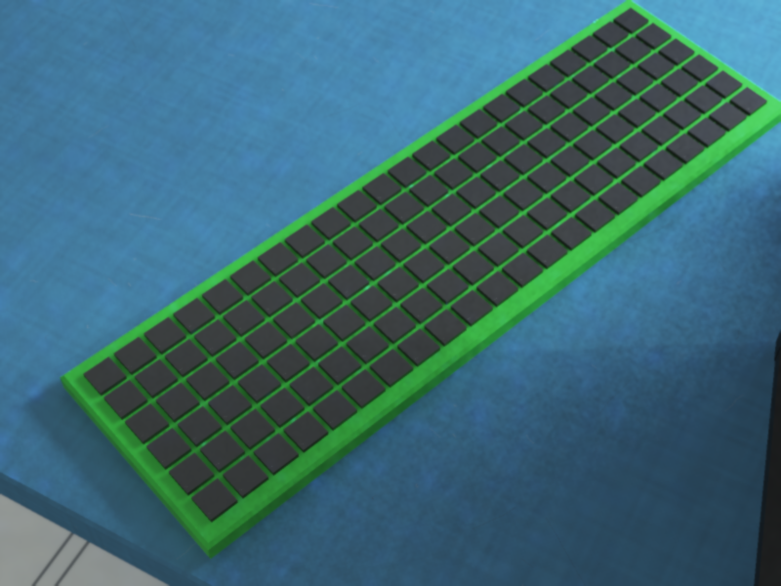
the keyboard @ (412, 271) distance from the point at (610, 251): 5 inches
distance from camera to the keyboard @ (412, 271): 28 inches
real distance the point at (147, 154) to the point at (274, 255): 5 inches
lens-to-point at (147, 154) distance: 31 inches
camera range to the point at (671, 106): 31 inches
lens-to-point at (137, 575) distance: 55 inches
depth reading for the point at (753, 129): 30 inches
